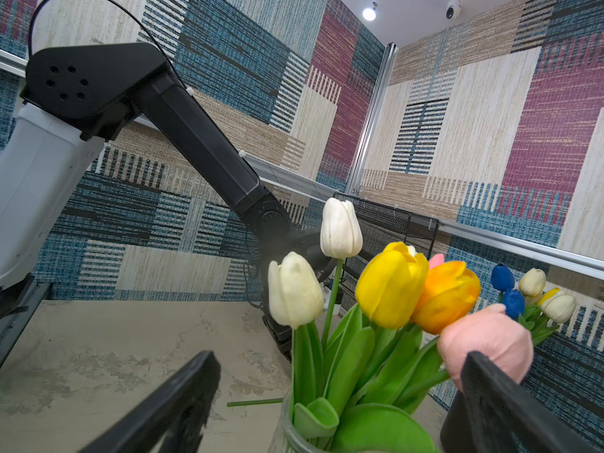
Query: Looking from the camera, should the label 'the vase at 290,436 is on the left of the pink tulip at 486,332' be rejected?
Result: no
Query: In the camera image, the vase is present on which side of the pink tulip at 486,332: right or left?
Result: left
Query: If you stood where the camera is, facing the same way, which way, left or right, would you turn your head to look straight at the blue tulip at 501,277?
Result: right
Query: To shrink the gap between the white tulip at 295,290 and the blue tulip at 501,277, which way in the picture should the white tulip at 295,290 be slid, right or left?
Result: right
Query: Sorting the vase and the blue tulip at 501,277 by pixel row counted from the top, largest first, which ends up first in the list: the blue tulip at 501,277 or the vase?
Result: the vase
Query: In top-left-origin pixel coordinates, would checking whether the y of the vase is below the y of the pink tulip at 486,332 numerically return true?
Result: no
